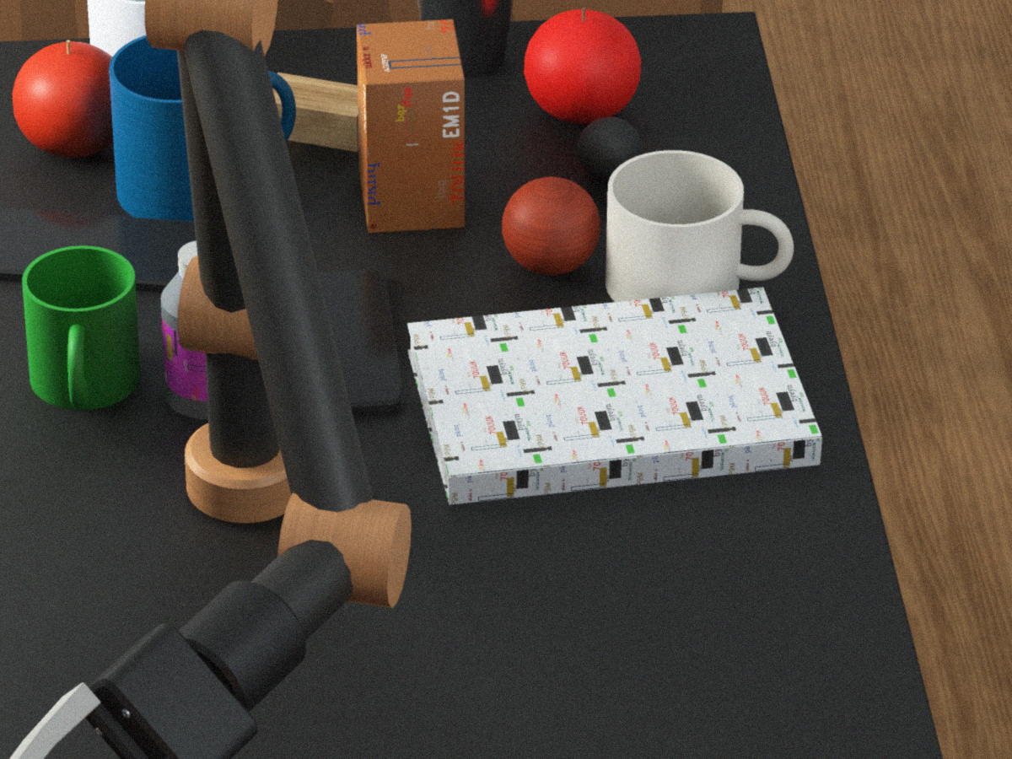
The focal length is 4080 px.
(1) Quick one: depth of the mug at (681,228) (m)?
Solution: Maybe 2.69 m.
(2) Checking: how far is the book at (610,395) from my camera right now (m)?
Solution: It's roughly 2.63 m from the lens.
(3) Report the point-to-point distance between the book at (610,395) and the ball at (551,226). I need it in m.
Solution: 0.16 m
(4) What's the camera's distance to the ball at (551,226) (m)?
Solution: I'd say 2.73 m.
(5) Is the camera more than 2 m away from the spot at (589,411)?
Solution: yes
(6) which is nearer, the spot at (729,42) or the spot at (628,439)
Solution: The spot at (628,439) is the nearer one.
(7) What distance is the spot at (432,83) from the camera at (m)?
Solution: Estimated at 2.74 m.
